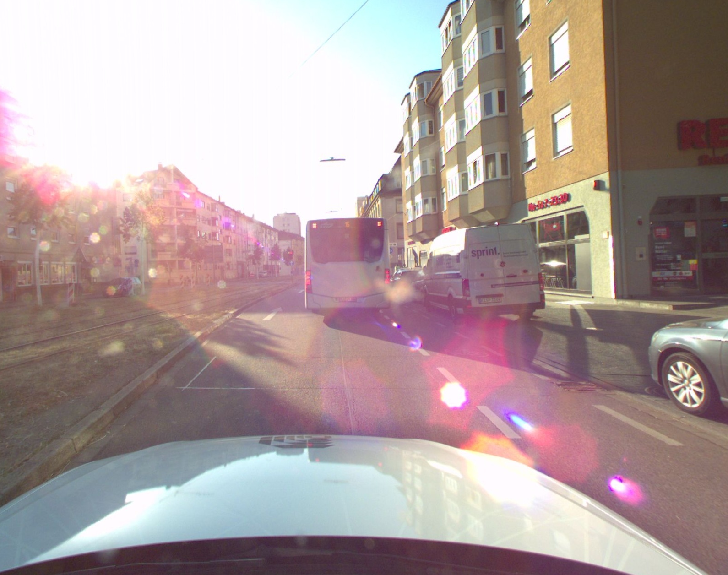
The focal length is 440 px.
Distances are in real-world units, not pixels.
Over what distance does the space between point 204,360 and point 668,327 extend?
6404 millimetres

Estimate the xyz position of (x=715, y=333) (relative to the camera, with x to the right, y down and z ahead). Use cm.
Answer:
(315, 41, 471)

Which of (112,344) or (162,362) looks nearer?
(162,362)

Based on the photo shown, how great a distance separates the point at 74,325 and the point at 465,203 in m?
19.3

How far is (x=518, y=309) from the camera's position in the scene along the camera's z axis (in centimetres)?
1167

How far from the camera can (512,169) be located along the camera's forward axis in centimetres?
2054

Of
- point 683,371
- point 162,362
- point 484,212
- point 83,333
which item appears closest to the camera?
point 683,371

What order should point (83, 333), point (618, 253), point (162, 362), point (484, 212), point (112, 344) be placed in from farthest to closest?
1. point (484, 212)
2. point (618, 253)
3. point (83, 333)
4. point (112, 344)
5. point (162, 362)

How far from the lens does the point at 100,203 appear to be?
1595 inches

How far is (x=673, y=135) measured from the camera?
562 inches

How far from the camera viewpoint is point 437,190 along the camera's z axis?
32608 mm

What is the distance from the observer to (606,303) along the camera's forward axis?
48.4 ft

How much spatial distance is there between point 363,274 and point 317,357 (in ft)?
18.0

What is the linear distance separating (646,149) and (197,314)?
14894 mm

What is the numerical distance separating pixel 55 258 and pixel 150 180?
3437cm

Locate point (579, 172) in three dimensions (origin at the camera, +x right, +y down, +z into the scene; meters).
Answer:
(6.80, -3.69, 15.62)

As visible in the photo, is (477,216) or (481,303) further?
(477,216)

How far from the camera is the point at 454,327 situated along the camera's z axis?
1208cm

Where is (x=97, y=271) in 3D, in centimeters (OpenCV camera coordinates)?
(-2610, -147, 3976)

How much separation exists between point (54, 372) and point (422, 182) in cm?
2981

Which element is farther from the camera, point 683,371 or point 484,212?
point 484,212

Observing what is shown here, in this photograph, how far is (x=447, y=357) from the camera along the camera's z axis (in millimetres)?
8041

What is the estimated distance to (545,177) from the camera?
17802 millimetres
